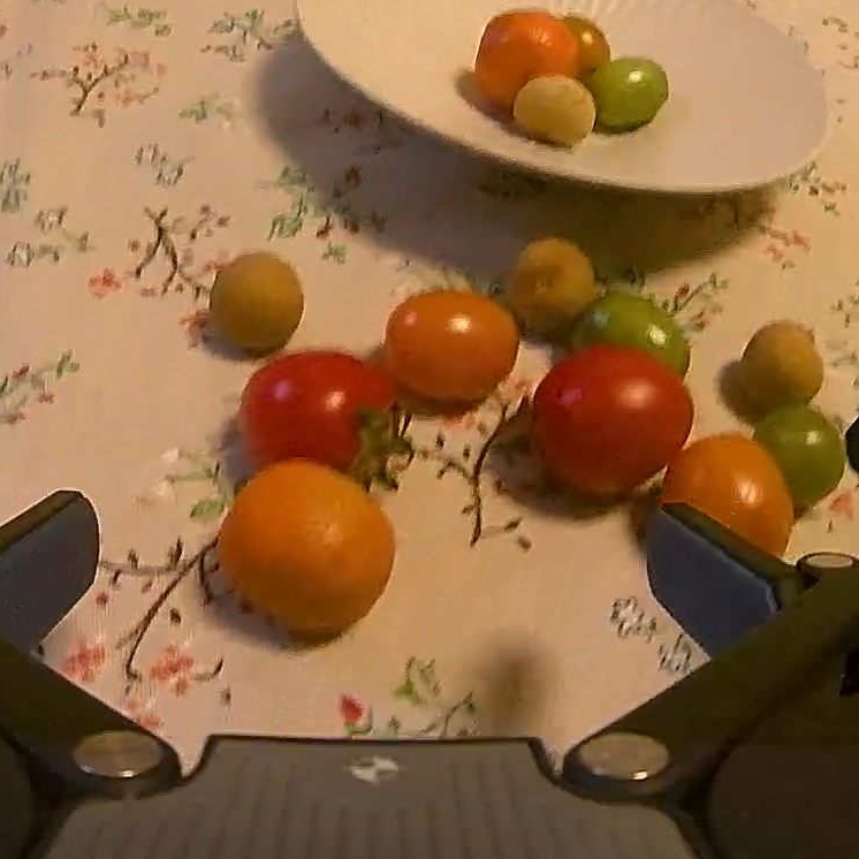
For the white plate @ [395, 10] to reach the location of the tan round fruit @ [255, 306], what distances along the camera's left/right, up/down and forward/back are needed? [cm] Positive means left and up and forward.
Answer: +4.0, -12.1, -11.2
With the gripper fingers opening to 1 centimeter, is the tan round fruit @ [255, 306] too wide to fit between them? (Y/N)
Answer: Y
